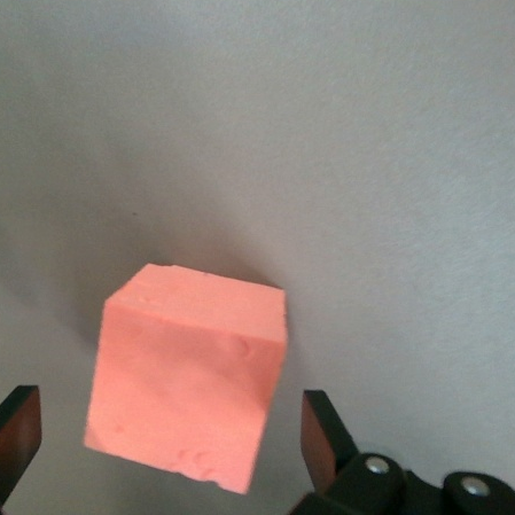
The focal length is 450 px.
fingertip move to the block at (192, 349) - right by 1 centimeter, up by 3 centimeters and back by 1 centimeter
